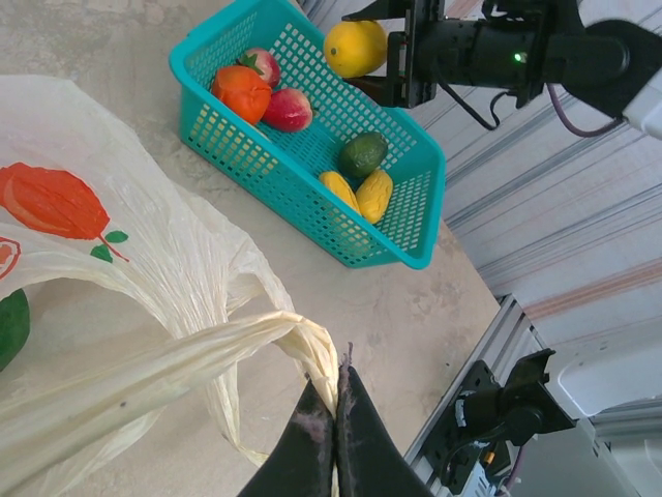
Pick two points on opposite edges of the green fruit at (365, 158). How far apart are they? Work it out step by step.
Physical size ~ 5.4 cm
Edge pixels: (349, 142), (376, 168)
Apparent size = sqrt((376 - 349)**2 + (168 - 142)**2) = 37 px
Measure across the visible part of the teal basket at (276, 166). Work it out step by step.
Physical size ~ 35.8 cm
Edge pixels: (193, 30), (431, 258)
Apparent size = sqrt((431 - 193)**2 + (258 - 30)**2) = 330 px
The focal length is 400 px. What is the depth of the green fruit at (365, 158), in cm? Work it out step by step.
Depth = focal length * physical size / apparent size = 400 * 5.4 / 37 = 58.4 cm
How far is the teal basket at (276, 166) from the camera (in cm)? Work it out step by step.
Depth = focal length * physical size / apparent size = 400 * 35.8 / 330 = 43.4 cm
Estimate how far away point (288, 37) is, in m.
0.556
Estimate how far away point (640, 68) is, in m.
0.293
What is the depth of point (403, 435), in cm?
47.8
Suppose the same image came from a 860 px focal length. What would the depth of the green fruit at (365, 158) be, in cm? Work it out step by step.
Depth = focal length * physical size / apparent size = 860 * 5.4 / 37 = 125.5 cm
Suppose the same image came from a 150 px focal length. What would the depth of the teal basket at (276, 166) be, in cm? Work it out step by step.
Depth = focal length * physical size / apparent size = 150 * 35.8 / 330 = 16.3 cm
